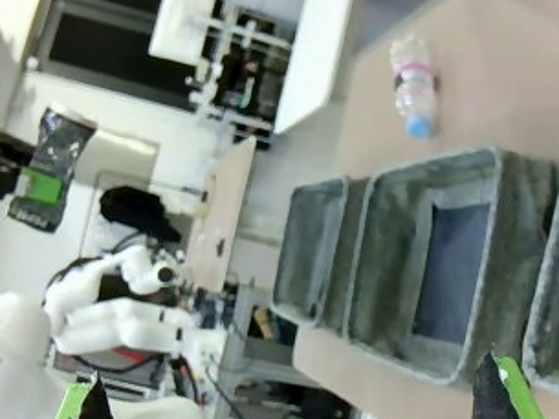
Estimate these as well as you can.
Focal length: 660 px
| estimated 3D distance, the spot at 197,368 to the spot at 277,355 | 0.3 metres |
| excess range of the spot at 197,368 relative to the spot at 55,187 | 1.9 metres |
| the spot at 112,332 depth (from camera) | 2.3 metres |
| estimated 3D distance, the spot at 510,101 to the spot at 55,187 | 0.5 metres |
| straight-line distance the spot at 112,332 to the spot at 349,160 | 1.5 metres |
| the spot at 13,13 compared to the spot at 277,355, nearer | the spot at 277,355 |
